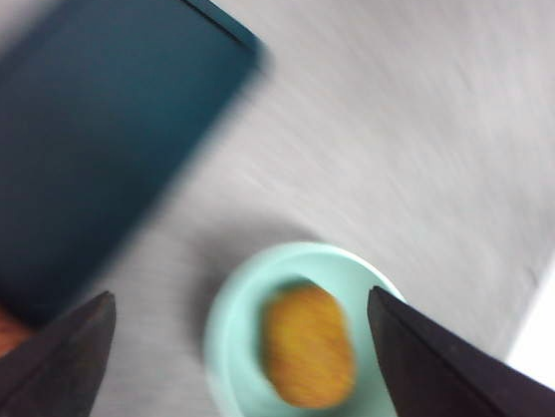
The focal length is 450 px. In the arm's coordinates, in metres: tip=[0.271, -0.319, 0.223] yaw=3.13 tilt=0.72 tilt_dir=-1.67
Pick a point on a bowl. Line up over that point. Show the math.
Bowl: pixel (248, 401)
Spot straight below the gripper: (224, 339)
Offset right in the picture ≈ 0.017 m
Offset up in the picture ≈ -0.039 m
Picture right, in the arm's axes = (cos(yaw), sin(yaw)) = (cos(3.13), sin(3.13)) = (-1.000, 0.012)
Picture up, in the arm's axes = (-sin(yaw), cos(yaw)) = (-0.012, -1.000)
Move = offset right · picture right + offset up · picture up = 0.017 · (-1.000, 0.012) + (-0.039) · (-0.012, -1.000) = (-0.017, 0.039) m
New position = tip + move = (0.271, -0.319) + (-0.017, 0.039) = (0.254, -0.280) m
Length of the move = √((-0.017)² + 0.039²) = 0.043 m
Lined up before the move (within 0.02 m)? 0.043 ≥ 0.02, so no
